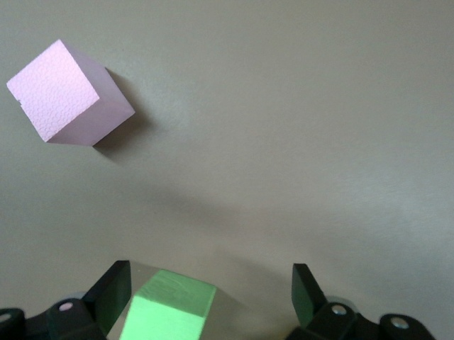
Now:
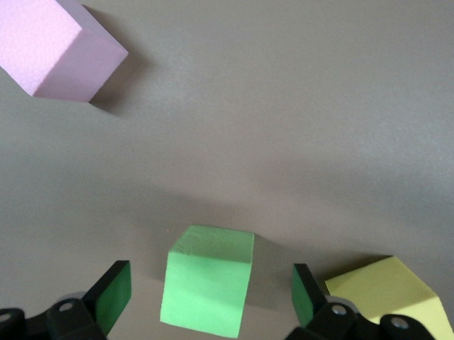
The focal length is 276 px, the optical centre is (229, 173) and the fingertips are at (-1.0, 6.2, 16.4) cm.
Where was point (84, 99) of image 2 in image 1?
[89, 144]
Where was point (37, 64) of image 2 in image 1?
[56, 118]
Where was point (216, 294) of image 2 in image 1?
out of view
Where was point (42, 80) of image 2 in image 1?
[57, 131]
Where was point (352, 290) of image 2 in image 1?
out of view
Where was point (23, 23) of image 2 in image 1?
[53, 85]
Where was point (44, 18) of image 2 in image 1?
[71, 85]
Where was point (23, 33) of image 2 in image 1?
[51, 93]
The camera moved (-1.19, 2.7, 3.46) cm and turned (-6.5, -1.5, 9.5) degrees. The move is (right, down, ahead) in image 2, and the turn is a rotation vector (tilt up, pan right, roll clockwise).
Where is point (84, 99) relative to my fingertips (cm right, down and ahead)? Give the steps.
Match in image 1: (89, 144)
Lens distortion: small
With the camera's turn undone = (89, 144) rotated by (6.5, 1.5, -9.5) degrees = (91, 136)
Shift in y = 136 - 99 = 37 px
Pixels from centre = 136 - 173 = -37 px
Depth = (focal length * move down - pixels from centre * move ahead) / shift = (276 * 2.7 - (-37) * 3.46) / 37 = (745.2 - (-128.02)) / 37 = 873.22 / 37 = 23.6 cm
Right of the camera = (x - centre x) * depth / focal length = (84 - 229) * 23.6 / 276 = -12.4 cm
Down from the camera = (y - centre y) * depth / focal length = (99 - 173) * 23.6 / 276 = -6.3 cm
Offset = (right, down, depth) - fingertips = (-12.4, -6.3, 23.6) - (-1.0, 6.2, 16.4) = (-11.4, -12.5, 7.2) cm
Between the fingers? no
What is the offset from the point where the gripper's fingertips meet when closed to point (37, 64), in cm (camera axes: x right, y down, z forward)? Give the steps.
Match in image 1: (56, 118)
Lens distortion: small
With the camera's turn undone = (56, 118) rotated by (6.5, 1.5, -9.5) degrees = (53, 115)
Shift in y = 115 - 64 = 51 px
Pixels from centre = 115 - 173 = -58 px
Depth = (focal length * move down - pixels from centre * move ahead) / shift = (276 * 2.7 - (-58) * 3.46) / 51 = (745.2 - (-200.68)) / 51 = 945.88 / 51 = 18.5 cm
Right of the camera: about -13.0 cm
Down from the camera: about -7.4 cm
Offset = (right, down, depth) - fingertips = (-13.0, -7.4, 18.5) - (-1.0, 6.2, 16.4) = (-12.0, -13.6, 2.1) cm
Between the fingers? no
